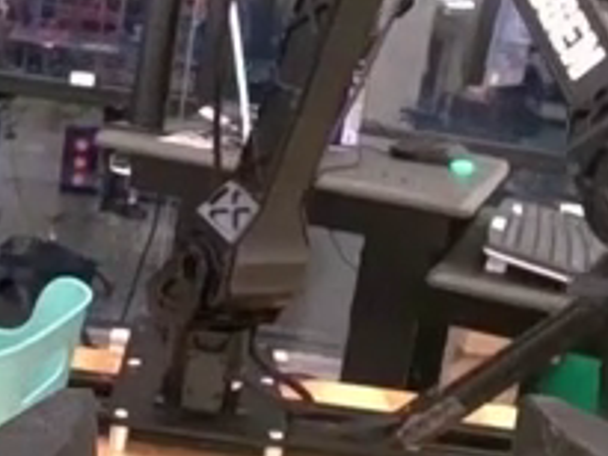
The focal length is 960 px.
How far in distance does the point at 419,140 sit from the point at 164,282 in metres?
0.879

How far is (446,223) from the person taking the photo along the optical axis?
41.58 inches

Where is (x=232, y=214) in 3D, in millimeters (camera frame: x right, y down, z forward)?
(-48, -8, 628)

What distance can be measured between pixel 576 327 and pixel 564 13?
0.881 ft

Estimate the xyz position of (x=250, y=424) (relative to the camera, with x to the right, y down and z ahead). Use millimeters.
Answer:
(-39, 139, 671)

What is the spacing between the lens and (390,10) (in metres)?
0.576

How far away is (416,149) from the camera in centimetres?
136.9

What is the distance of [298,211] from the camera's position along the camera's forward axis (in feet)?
2.078

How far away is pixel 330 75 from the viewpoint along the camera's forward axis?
0.587 meters

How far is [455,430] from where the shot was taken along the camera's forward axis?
727 millimetres

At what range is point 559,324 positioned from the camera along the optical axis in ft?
2.207

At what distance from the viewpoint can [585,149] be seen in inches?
17.69

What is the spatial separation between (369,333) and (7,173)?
2536 millimetres

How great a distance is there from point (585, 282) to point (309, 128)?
0.719 ft

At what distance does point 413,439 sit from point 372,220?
1.374 ft

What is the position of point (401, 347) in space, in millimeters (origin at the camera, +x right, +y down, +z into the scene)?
(108, 136, 1092)

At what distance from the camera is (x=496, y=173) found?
4.502ft
